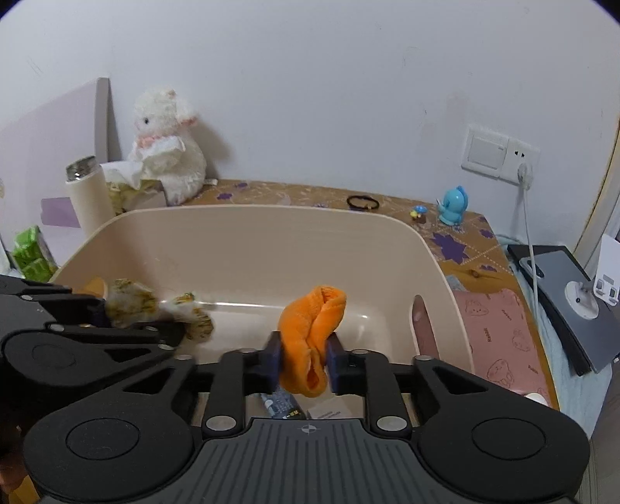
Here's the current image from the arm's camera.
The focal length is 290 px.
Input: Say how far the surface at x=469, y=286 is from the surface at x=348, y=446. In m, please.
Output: The distance separating the surface at x=469, y=286 and the surface at x=348, y=446 is roughly 0.363 m.
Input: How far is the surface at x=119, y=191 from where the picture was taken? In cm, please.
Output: From the lens, the surface at x=119, y=191 is about 40.2 cm away.
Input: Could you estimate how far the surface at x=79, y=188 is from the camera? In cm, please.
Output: Looking through the camera, the surface at x=79, y=188 is about 30.0 cm away.
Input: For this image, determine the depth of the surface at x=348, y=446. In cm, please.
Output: The range from the camera to the surface at x=348, y=446 is 5.0 cm.
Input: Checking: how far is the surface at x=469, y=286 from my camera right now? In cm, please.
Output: Along the camera's viewing axis, the surface at x=469, y=286 is 34.9 cm out.
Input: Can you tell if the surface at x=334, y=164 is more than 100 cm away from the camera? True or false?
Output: False
